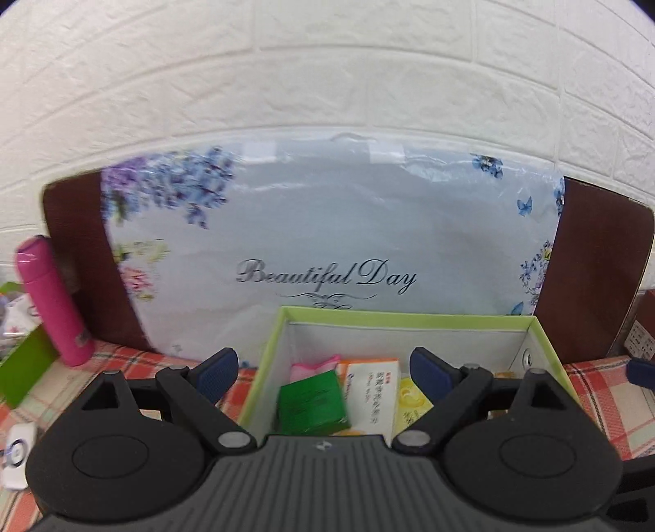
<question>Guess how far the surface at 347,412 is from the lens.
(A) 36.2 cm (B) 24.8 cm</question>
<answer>B</answer>
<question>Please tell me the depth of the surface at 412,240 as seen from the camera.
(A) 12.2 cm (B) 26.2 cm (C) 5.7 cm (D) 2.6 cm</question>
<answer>B</answer>
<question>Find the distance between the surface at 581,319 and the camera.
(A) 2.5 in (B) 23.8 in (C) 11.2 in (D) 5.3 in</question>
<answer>C</answer>
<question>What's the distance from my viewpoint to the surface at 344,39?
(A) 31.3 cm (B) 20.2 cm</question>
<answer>B</answer>
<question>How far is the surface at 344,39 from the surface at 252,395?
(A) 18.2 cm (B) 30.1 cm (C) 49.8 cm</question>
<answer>B</answer>
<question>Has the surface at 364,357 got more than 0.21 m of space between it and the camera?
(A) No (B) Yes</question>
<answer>B</answer>
